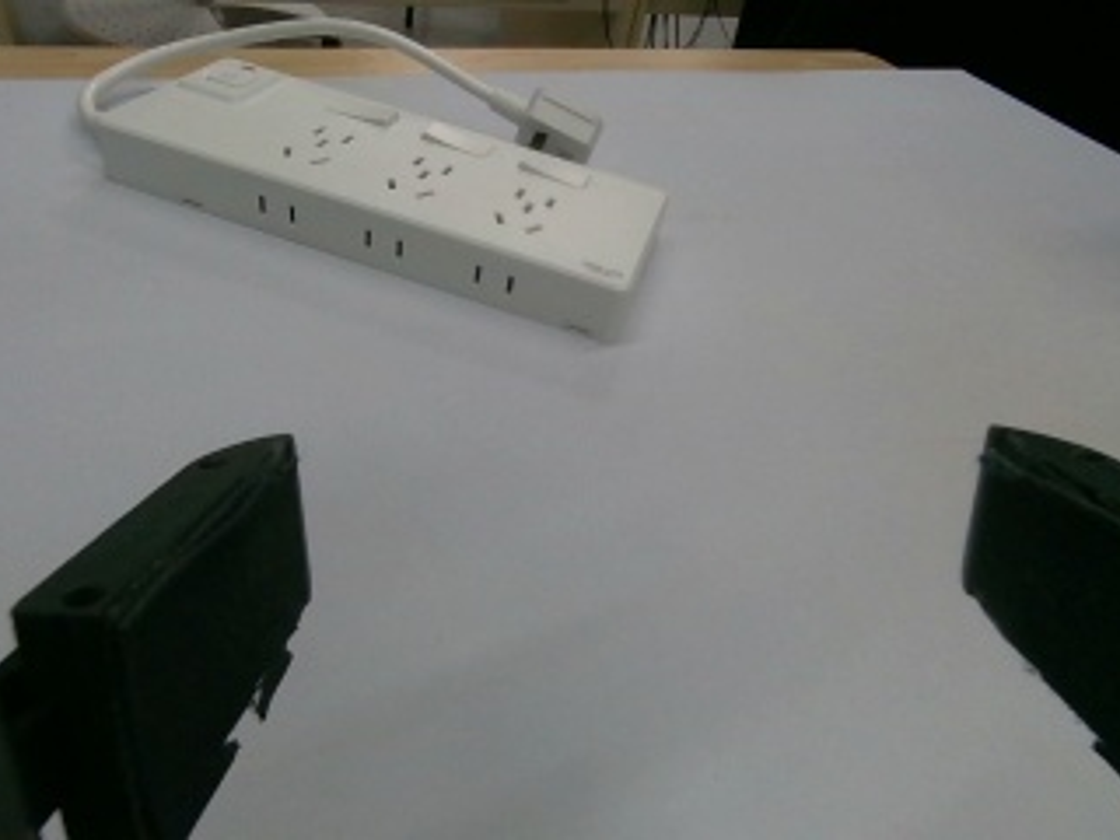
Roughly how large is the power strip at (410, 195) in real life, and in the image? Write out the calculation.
True size ≈ 21.6 cm
Endpoints: (116, 105), (641, 267)
Size in the image = √((641 − 116)² + (267 − 105)²) = 549 px
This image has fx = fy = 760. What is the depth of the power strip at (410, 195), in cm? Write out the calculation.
Distance = focal length × true size / size in the image = 760 × 21.6 / 549 = 29.9 cm
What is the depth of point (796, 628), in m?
0.206
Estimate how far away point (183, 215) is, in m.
0.294
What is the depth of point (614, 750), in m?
0.173
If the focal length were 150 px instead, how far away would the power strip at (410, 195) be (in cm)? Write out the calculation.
Distance = focal length × true size / size in the image = 150 × 21.6 / 549 = 5.9 cm
